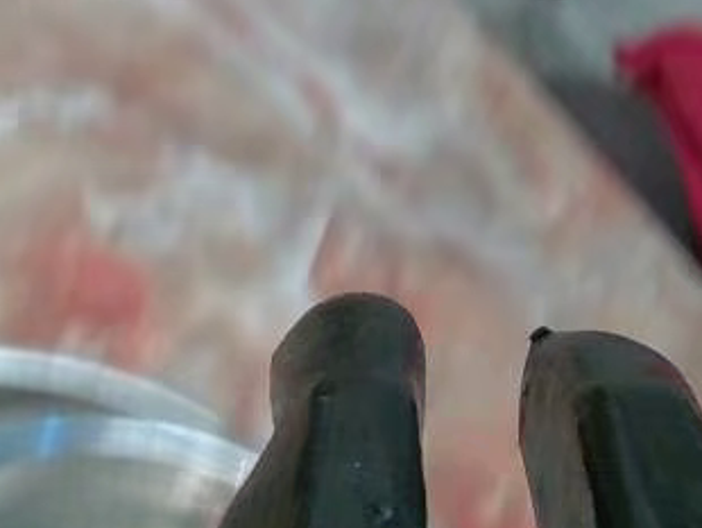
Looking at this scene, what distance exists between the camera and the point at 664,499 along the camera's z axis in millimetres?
66

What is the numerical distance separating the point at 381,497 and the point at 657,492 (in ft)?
0.068

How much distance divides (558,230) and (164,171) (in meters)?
0.211

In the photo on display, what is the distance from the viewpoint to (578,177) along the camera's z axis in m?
0.531

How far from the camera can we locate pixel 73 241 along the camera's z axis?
0.332m

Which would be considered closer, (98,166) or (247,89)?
(98,166)

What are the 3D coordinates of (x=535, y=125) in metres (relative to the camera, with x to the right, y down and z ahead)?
(0.115, -0.086, 0.560)

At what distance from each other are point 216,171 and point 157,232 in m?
0.055

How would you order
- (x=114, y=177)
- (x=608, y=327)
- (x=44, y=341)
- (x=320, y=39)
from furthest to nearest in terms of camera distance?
(x=320, y=39) > (x=608, y=327) > (x=114, y=177) > (x=44, y=341)

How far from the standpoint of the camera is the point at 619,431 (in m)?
0.074

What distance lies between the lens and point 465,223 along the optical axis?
1.458ft

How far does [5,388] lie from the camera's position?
24.1cm

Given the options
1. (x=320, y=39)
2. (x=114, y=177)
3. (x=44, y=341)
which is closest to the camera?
(x=44, y=341)

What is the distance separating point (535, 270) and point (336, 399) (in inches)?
14.68

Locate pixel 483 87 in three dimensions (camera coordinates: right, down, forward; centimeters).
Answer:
(8.4, -11.1, 57.0)

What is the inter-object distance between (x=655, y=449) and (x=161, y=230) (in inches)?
11.85

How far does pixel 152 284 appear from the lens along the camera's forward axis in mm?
332

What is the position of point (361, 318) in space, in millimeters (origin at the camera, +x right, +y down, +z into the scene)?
(1, 6, 99)

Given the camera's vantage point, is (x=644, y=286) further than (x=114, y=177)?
Yes

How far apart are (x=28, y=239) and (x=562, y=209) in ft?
0.946

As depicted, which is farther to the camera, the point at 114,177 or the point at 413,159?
the point at 413,159

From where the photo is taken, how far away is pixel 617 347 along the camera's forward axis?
0.091 metres

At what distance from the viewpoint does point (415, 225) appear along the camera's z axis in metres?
0.427
